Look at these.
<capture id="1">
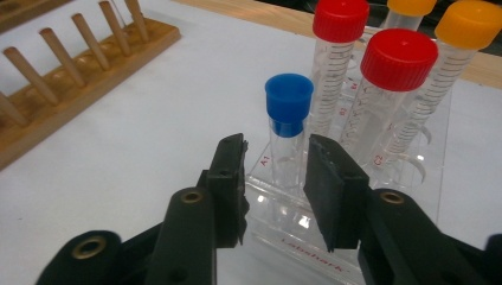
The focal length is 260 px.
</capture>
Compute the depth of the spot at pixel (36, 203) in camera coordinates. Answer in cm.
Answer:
19.8
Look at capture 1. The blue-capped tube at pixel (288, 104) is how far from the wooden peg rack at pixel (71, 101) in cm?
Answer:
24.8
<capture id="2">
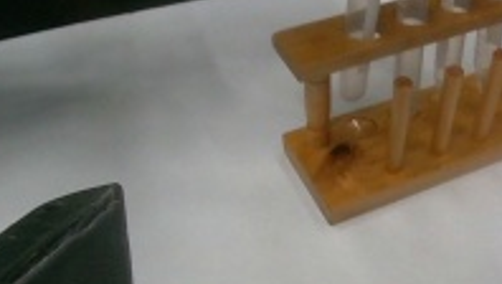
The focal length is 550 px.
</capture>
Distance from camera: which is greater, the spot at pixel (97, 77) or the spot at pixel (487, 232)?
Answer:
spot at pixel (97, 77)
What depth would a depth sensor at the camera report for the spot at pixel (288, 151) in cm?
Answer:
33.4
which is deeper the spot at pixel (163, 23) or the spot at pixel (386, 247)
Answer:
spot at pixel (163, 23)
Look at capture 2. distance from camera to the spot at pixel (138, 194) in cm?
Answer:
33.5
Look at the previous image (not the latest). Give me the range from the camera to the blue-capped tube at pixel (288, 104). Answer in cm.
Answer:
8.4
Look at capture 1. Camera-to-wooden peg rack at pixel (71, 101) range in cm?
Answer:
24.7
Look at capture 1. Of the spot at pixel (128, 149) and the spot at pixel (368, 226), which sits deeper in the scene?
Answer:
spot at pixel (128, 149)
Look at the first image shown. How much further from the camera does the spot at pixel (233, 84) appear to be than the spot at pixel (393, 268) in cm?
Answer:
21.9
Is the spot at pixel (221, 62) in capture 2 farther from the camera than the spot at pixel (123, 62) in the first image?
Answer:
yes
